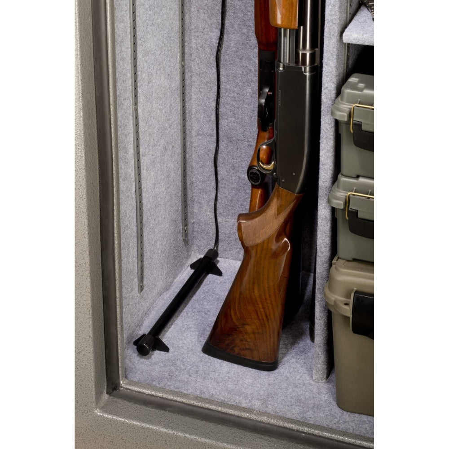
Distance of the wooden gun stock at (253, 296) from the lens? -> Approximately 1.82 m
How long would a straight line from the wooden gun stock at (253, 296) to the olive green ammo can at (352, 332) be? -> Approximately 0.20 m
